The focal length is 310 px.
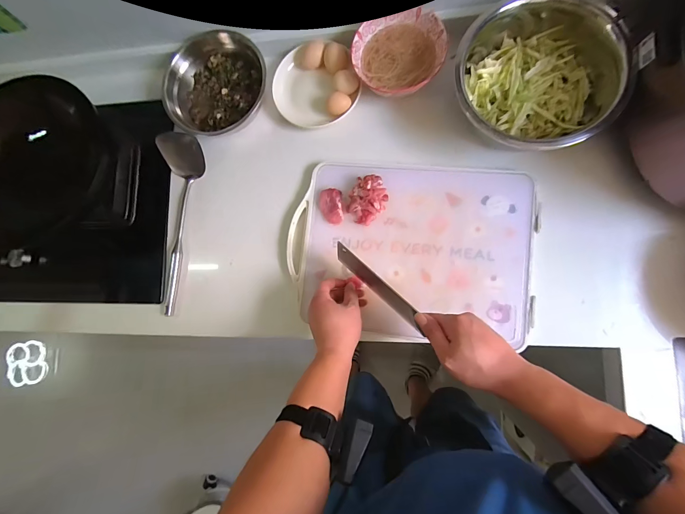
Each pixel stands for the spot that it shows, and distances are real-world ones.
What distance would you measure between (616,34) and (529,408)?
0.570 m

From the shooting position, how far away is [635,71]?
455mm

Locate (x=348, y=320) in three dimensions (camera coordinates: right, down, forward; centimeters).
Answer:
(0.9, 9.6, 46.1)

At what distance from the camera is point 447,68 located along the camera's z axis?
556 mm

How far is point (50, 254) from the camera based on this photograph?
722 mm

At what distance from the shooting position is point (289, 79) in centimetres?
62.3

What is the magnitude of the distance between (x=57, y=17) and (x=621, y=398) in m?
1.260

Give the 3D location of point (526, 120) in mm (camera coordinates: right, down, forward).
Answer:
(320, -237, 533)

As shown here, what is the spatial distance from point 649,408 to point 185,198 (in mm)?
925

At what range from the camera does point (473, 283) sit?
1.766 feet

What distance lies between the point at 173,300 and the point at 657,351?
872 millimetres

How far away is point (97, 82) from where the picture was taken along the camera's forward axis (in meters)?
0.702

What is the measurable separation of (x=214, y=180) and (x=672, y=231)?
33.27 inches

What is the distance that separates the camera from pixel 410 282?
0.559 m

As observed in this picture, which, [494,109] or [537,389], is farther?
[494,109]

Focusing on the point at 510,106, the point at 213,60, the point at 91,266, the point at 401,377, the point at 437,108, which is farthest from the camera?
the point at 401,377

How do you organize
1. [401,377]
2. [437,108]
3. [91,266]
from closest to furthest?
[437,108]
[91,266]
[401,377]

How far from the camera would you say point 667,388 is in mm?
498

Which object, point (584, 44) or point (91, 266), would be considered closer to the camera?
point (584, 44)

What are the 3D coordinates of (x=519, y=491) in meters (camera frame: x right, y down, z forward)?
(0.175, 0.232, 0.302)

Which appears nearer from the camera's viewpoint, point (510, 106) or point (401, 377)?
point (510, 106)

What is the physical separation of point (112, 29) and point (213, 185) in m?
0.424

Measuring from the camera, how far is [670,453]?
0.863 feet
